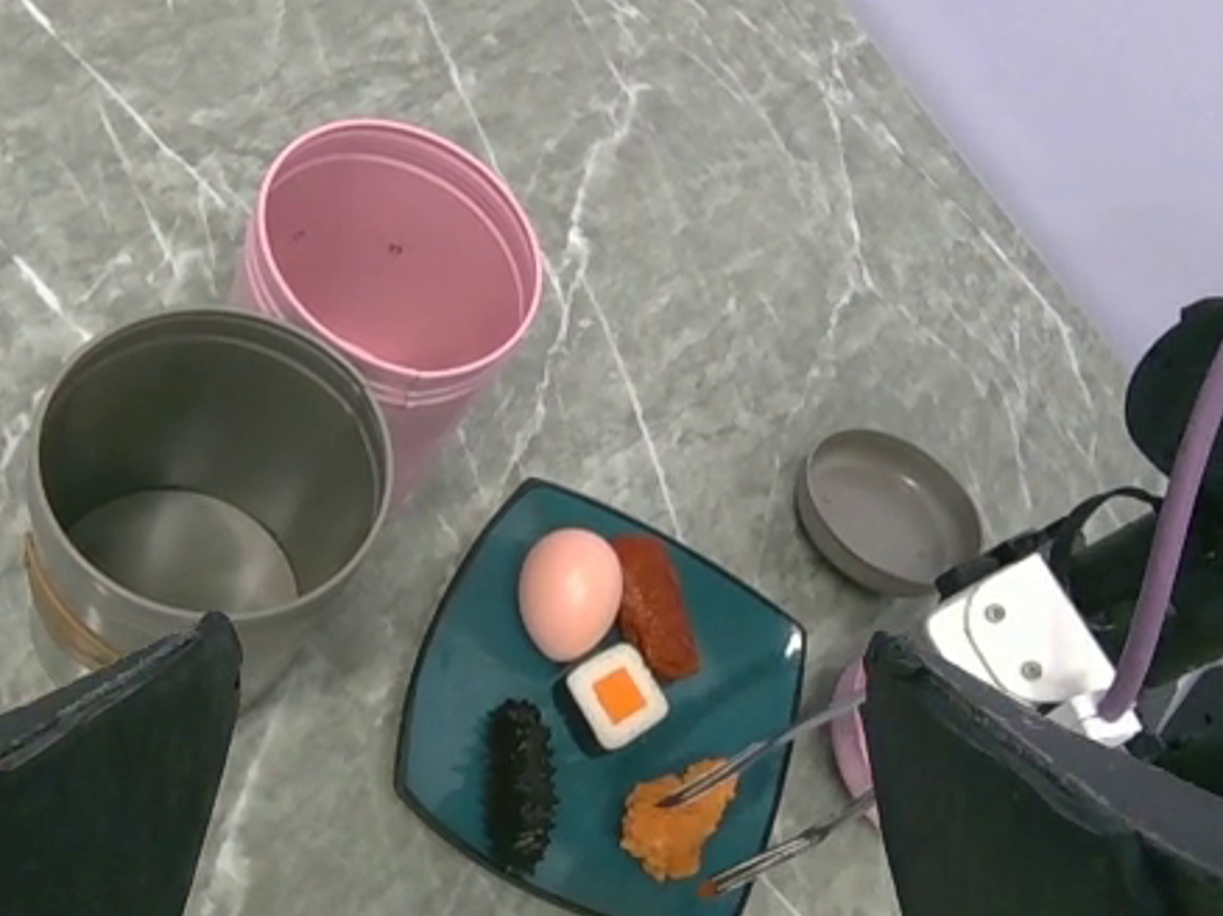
Can I get the width of the pink egg-like ball seen at <573, 565>?
A) 9.0 centimeters
B) 6.4 centimeters
C) 4.5 centimeters
D) 3.2 centimeters
C) 4.5 centimeters
How much distance separates the camera from the teal plate seen at <478, 663>?
A) 30.6 centimeters
B) 19.2 centimeters
C) 48.8 centimeters
D) 77.8 centimeters
C) 48.8 centimeters
What depth does the camera see the pink egg-like ball seen at <573, 565> at?
A) 105.3 centimeters
B) 49.0 centimeters
B) 49.0 centimeters
